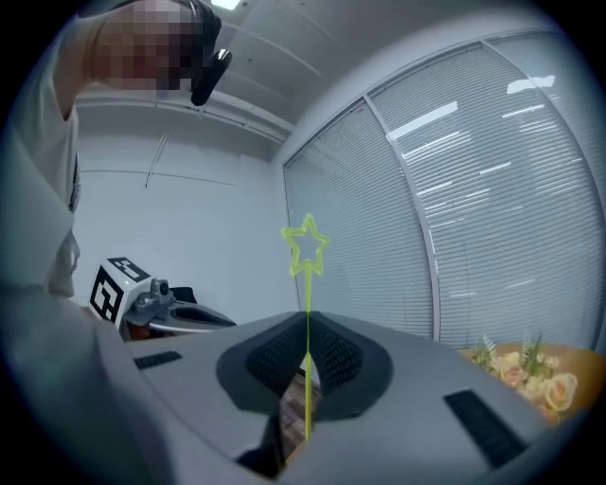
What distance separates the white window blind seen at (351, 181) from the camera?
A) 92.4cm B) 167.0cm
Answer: A
